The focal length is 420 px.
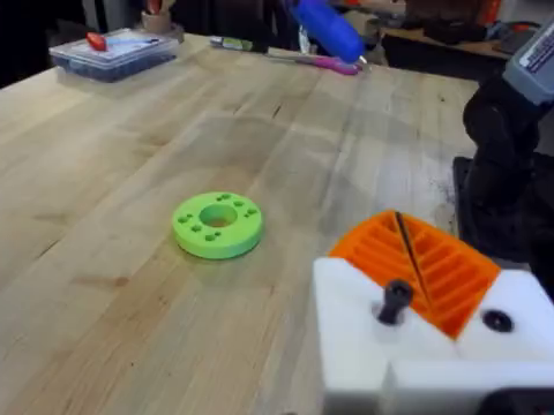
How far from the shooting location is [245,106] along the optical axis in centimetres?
68.9

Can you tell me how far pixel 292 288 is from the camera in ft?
1.223

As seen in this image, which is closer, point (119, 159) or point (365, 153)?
point (119, 159)

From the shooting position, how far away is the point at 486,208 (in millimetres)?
457

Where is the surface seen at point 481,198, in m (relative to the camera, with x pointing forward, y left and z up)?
(0.457, -0.227, 0.010)

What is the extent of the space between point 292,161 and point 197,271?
228 millimetres

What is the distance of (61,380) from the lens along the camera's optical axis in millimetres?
291

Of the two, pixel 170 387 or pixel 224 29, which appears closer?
pixel 170 387

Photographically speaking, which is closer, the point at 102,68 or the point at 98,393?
the point at 98,393

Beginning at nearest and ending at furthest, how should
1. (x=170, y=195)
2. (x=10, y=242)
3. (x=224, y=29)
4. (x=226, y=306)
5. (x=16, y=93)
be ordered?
(x=226, y=306) < (x=10, y=242) < (x=170, y=195) < (x=16, y=93) < (x=224, y=29)

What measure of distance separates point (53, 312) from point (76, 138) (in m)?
0.297

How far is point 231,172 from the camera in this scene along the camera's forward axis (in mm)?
522

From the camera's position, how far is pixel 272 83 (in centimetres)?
78.1

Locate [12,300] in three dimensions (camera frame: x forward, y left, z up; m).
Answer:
(0.344, 0.211, -0.074)

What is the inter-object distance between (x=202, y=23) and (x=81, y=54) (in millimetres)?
949

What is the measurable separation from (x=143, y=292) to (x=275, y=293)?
111 mm

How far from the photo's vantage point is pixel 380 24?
1557mm

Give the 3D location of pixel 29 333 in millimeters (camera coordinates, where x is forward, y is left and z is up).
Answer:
(320, 184, -94)

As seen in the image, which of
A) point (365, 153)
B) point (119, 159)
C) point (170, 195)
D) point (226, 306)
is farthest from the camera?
point (365, 153)

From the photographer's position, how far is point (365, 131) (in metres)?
0.647

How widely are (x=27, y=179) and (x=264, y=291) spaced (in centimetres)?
30.9

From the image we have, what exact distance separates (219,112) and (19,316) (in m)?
0.418

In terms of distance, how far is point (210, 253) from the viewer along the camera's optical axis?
15.26 inches
